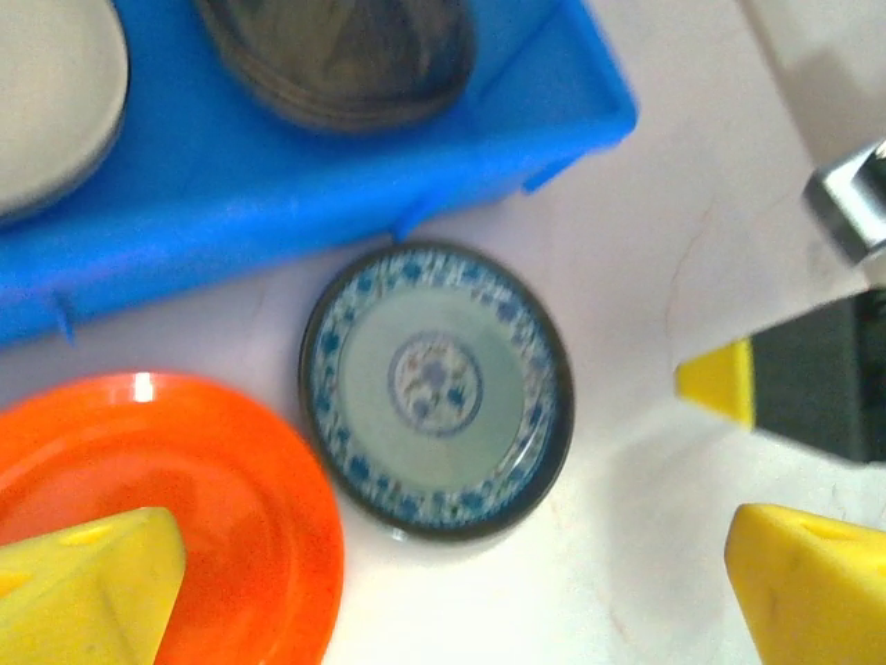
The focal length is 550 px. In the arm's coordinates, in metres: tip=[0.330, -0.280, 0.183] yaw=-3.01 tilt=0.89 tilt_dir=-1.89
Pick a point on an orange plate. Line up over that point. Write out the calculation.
Orange plate: pixel (242, 506)
Where the gripper would land: (276, 526)
Offset right in the picture ≈ -0.013 m
Offset up in the picture ≈ 0.008 m
Picture right, in the arm's axes = (cos(yaw), sin(yaw)) = (cos(-3.01), sin(-3.01)) = (-0.991, -0.131)
Picture up, in the arm's axes = (-sin(yaw), cos(yaw)) = (0.131, -0.991)
Move = offset right × picture right + offset up × picture up = -0.013 × (-0.991, -0.131) + 0.008 × (0.131, -0.991) = (0.014, -0.006) m
Goal = tip + move = (0.330, -0.280) + (0.014, -0.006) = (0.344, -0.286) m
Distance to move = √(0.014² + (-0.006)²) = 0.015 m
Already lined up (within 0.02 m)? 0.015 < 0.02, so yes
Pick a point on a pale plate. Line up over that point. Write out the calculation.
Pale plate: pixel (49, 97)
Where the gripper would land: (276, 526)
Offset right in the picture ≈ -0.104 m
Offset up in the picture ≈ 0.159 m
Picture right, in the arm's axes = (cos(yaw), sin(yaw)) = (cos(-3.01), sin(-3.01)) = (-0.991, -0.131)
Picture up, in the arm's axes = (-sin(yaw), cos(yaw)) = (0.131, -0.991)
Move = offset right × picture right + offset up × picture up = -0.104 × (-0.991, -0.131) + 0.159 × (0.131, -0.991) = (0.124, -0.144) m
Goal = tip + move = (0.330, -0.280) + (0.124, -0.144) = (0.454, -0.424) m
Distance to move = √(0.124² + (-0.144)²) = 0.190 m
Already lined up (within 0.02 m)? 0.190 ≥ 0.02, so no
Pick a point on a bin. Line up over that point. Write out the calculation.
Bin: pixel (346, 180)
Where the gripper would land: (276, 526)
Offset right in the picture ≈ -0.004 m
Offset up in the picture ≈ 0.107 m
Picture right, in the arm's axes = (cos(yaw), sin(yaw)) = (cos(-3.01), sin(-3.01)) = (-0.991, -0.131)
Picture up, in the arm's axes = (-sin(yaw), cos(yaw)) = (0.131, -0.991)
Move = offset right × picture right + offset up × picture up = -0.004 × (-0.991, -0.131) + 0.107 × (0.131, -0.991) = (0.018, -0.106) m
Goal = tip + move = (0.330, -0.280) + (0.018, -0.106) = (0.348, -0.386) m
Distance to move = √(0.018² + (-0.106)²) = 0.108 m
Already lined up (within 0.02 m)? 0.108 ≥ 0.02, so no
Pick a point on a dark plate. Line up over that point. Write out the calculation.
Dark plate: pixel (339, 56)
Where the gripper would land: (276, 526)
Offset right in the picture ≈ 0.009 m
Offset up in the picture ≈ 0.231 m
Picture right, in the arm's axes = (cos(yaw), sin(yaw)) = (cos(-3.01), sin(-3.01)) = (-0.991, -0.131)
Picture up, in the arm's axes = (-sin(yaw), cos(yaw)) = (0.131, -0.991)
Move = offset right × picture right + offset up × picture up = 0.009 × (-0.991, -0.131) + 0.231 × (0.131, -0.991) = (0.021, -0.230) m
Goal = tip + move = (0.330, -0.280) + (0.021, -0.230) = (0.351, -0.510) m
Distance to move = √(0.021² + (-0.230)²) = 0.231 m
Already lined up (within 0.02 m)? 0.231 ≥ 0.02, so no
